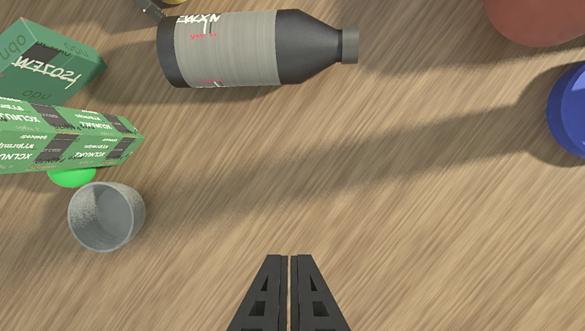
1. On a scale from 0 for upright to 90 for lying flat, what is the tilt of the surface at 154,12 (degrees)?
0
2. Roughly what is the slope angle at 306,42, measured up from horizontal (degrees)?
30
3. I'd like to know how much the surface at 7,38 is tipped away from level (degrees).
0
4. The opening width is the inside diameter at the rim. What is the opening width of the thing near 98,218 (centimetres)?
6
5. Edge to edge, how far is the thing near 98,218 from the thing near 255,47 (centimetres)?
11
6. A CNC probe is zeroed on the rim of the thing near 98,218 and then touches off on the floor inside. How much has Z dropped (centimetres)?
3
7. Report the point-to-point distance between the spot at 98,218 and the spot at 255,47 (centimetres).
24
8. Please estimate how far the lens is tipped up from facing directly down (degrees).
7
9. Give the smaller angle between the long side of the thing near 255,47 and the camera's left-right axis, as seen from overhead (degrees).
1
